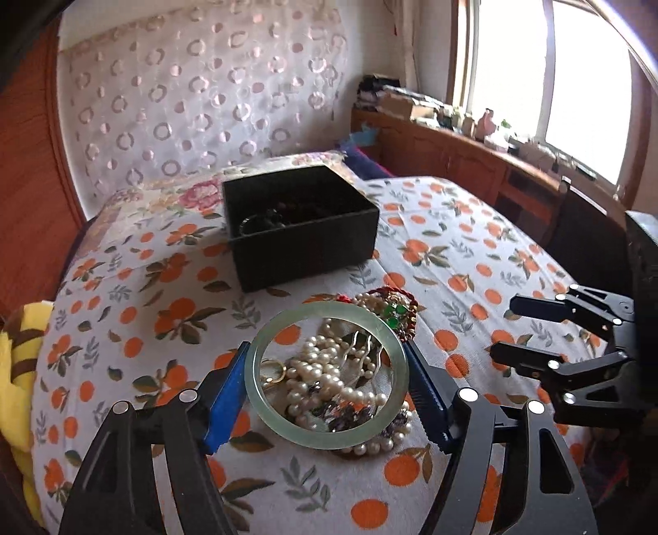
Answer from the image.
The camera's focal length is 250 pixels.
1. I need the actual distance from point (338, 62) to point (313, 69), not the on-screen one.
I get 237 mm.
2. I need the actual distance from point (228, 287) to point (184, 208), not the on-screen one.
I get 880 mm.
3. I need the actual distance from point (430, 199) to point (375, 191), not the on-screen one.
I get 89 mm.
